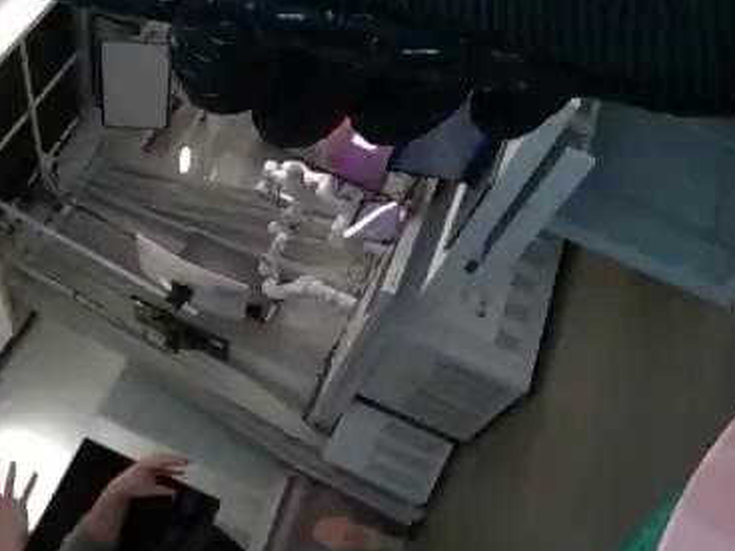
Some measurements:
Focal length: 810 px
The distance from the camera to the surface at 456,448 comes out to 3.92 m.
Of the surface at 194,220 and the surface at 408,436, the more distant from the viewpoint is the surface at 194,220.
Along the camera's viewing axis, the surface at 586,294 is 3.13 m out.
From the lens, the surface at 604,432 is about 2.45 m away.
